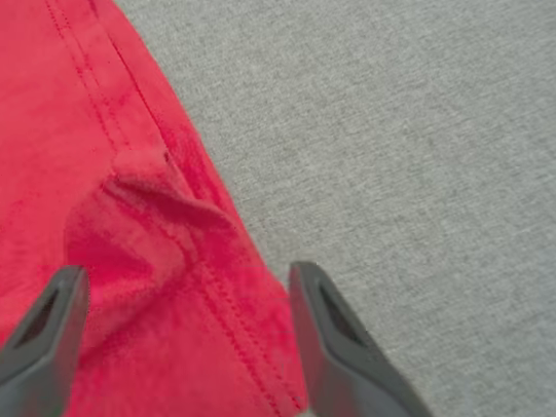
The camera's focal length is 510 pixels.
Query: In terms of distance from the camera, by what margin does the spot at pixel (34,165) exceed the spot at pixel (68,255) in cm? A rough figure will do. Format: JSON
Result: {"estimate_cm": 3}
Query: In terms of distance from the camera, by what margin does the spot at pixel (40,85) exceed the spot at pixel (499,232) in cm? A rough figure will do. Format: JSON
Result: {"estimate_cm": 3}
Query: In terms of distance from the camera, by what margin does the spot at pixel (243,40) exceed the spot at pixel (118,366) in cm? A rough figure will do. Format: JSON
Result: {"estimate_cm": 8}
Query: Guess how far the spot at pixel (334,111) is from the lens. (Unit: cm) A rough figure will do. Format: JSON
Result: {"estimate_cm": 19}
